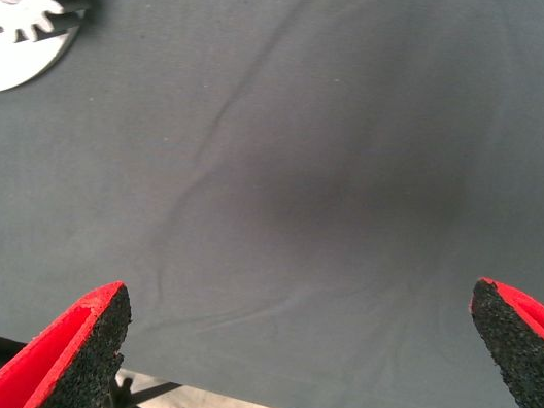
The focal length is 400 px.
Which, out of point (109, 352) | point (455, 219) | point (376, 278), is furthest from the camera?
point (376, 278)

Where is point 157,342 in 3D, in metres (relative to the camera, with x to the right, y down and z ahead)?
(-0.079, 0.095, 0.270)

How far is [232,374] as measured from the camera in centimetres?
28.4

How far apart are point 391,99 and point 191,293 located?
16.1 cm

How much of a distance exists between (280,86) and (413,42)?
61 millimetres

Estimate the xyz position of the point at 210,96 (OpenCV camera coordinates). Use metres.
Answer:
(-0.029, -0.051, 0.187)

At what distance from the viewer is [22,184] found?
214 mm

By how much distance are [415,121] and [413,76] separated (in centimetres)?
2.1

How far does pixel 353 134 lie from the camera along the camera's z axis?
0.195m

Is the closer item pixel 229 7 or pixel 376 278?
pixel 229 7

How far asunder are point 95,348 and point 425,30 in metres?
0.173

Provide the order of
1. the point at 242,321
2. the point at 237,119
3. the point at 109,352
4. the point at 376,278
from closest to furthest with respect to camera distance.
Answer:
the point at 109,352 < the point at 237,119 < the point at 376,278 < the point at 242,321

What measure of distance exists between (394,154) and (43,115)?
0.578 feet

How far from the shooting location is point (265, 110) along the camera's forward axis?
0.190 m

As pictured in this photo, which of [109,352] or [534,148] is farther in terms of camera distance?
[534,148]

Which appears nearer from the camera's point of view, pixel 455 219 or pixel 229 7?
pixel 229 7

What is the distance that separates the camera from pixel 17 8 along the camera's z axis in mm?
141

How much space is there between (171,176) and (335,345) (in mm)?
155

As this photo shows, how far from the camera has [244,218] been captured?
220 millimetres

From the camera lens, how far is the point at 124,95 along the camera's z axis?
18.8 cm

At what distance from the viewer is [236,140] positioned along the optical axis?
19.8cm

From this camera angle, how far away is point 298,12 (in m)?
0.169

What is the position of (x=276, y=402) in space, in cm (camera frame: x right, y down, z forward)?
(0.3, 14.9, 29.7)
